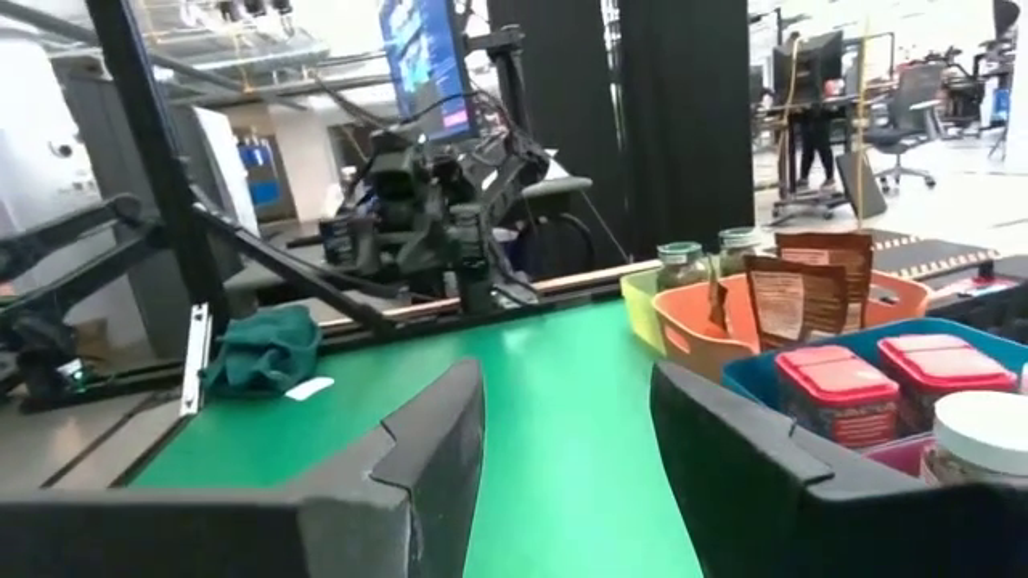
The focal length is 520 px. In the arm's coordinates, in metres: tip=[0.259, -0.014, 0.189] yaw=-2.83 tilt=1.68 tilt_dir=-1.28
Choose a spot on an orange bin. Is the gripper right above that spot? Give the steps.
Orange bin: pixel (693, 345)
Going straight down, the gripper lands: below the image
Error right in the image ≈ 0.114 m
Error up in the image ≈ 0.301 m
Image right, in the arm's axes = (cos(yaw), sin(yaw)) = (cos(-2.83), sin(-2.83)) = (-0.952, -0.307)
Image up, in the arm's axes = (-sin(yaw), cos(yaw)) = (0.307, -0.952)
Move = error right × image right + error up × image up = 0.114 × (-0.952, -0.307) + 0.301 × (0.307, -0.952) = (-0.016, -0.322) m
Target = tip + move = (0.259, -0.014) + (-0.016, -0.322) = (0.243, -0.336) m
Length of the move = √((-0.016)² + (-0.322)²) = 0.322 m
Lined up (within 0.02 m)? 0.322 ≥ 0.02, so no
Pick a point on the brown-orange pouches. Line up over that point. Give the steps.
Brown-orange pouches: pixel (799, 297)
Going straight down, the gripper lands: below the image
Error right in the image ≈ 0.214 m
Error up in the image ≈ 0.324 m
Image right, in the arm's axes = (cos(yaw), sin(yaw)) = (cos(-2.83), sin(-2.83)) = (-0.952, -0.307)
Image up, in the arm's axes = (-sin(yaw), cos(yaw)) = (0.307, -0.952)
Move = error right × image right + error up × image up = 0.214 × (-0.952, -0.307) + 0.324 × (0.307, -0.952) = (-0.104, -0.374) m
Target = tip + move = (0.259, -0.014) + (-0.104, -0.374) = (0.155, -0.388) m
Length of the move = √((-0.104)² + (-0.374)²) = 0.388 m
Lined up before the move (within 0.02 m)? 0.388 ≥ 0.02, so no
